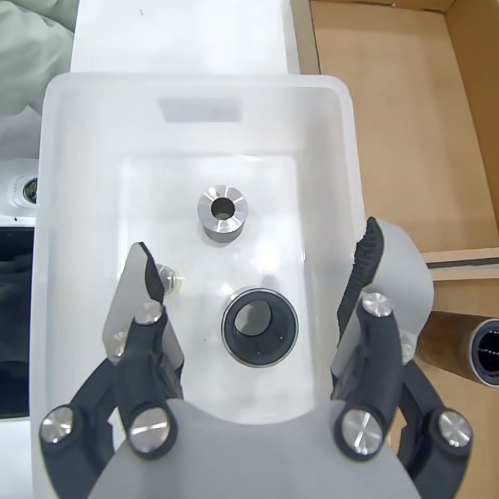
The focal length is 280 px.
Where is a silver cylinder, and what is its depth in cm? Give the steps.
Position in the image: (459, 349)
Endpoints: (462, 376), (482, 316)
Apparent span = sqrt((482 - 462)**2 + (376 - 316)**2) = 63 px
Real span ~ 4.9 cm
Distance from the camera = focal length * real span / apparent span = 280 * 4.9 / 63 = 21.8 cm
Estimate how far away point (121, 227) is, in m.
0.25
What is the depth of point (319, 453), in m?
0.06
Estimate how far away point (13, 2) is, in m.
0.37
